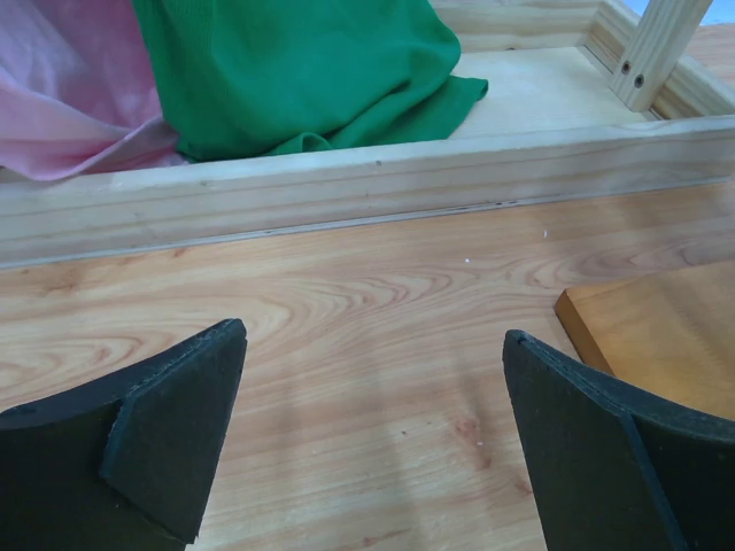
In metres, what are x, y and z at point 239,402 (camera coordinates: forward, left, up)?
(0.229, 0.069, -0.063)

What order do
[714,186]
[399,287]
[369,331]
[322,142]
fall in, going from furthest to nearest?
1. [714,186]
2. [322,142]
3. [399,287]
4. [369,331]

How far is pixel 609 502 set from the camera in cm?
8.3

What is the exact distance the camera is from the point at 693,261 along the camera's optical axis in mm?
302

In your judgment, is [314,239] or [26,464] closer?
[26,464]

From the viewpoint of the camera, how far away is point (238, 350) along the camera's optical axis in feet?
0.475

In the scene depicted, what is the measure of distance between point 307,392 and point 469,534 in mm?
101

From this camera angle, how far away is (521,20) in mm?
449

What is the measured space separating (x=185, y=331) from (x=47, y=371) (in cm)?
7.2

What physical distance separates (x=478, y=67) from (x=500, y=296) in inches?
11.02

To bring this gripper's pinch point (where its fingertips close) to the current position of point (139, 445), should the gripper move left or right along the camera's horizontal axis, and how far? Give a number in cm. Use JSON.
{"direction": "left", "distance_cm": 4.4}

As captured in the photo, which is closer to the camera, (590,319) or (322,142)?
(590,319)

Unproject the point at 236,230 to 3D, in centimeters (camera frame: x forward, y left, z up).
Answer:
(29.2, 9.1, 3.2)

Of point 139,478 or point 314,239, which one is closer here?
point 139,478

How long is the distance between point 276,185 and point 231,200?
0.096 feet

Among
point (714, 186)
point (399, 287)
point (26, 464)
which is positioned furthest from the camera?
point (714, 186)

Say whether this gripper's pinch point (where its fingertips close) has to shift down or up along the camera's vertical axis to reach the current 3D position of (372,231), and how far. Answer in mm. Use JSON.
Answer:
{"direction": "up", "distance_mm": 51}

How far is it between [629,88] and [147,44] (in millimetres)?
397

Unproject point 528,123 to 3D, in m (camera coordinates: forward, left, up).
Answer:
(0.388, -0.134, 0.136)

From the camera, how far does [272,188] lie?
27.2cm

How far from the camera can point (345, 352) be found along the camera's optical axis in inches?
9.82

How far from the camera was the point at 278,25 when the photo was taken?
265mm

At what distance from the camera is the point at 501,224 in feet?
1.039

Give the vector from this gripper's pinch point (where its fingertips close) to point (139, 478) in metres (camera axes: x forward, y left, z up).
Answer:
(-0.064, 0.045, -0.020)

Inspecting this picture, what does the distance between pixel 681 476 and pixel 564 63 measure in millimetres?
489

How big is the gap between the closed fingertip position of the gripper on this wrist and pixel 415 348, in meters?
0.108

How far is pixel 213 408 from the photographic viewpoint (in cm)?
12.2
